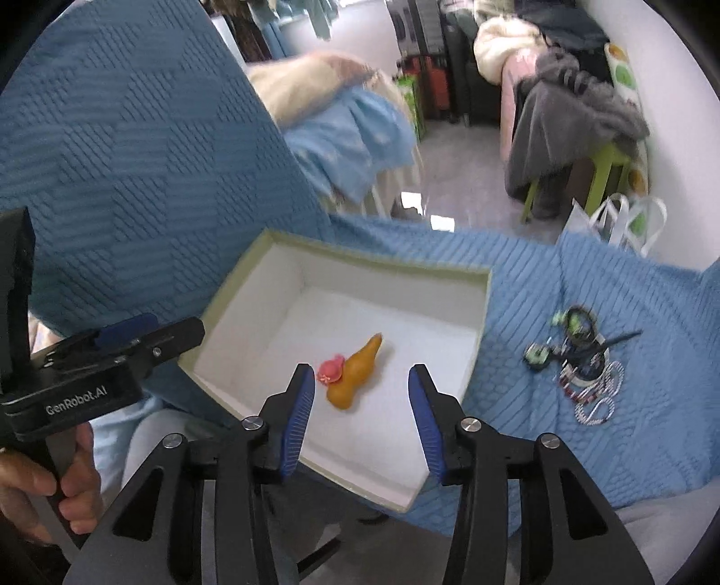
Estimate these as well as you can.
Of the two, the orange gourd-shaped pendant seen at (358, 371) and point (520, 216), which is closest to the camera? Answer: the orange gourd-shaped pendant seen at (358, 371)
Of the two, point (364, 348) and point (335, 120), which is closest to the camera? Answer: point (364, 348)
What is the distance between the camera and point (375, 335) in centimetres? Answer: around 28.9 cm
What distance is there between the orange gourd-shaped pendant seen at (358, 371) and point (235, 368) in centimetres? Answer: around 14.6 cm
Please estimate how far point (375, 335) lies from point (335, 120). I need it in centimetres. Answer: around 39.3 cm
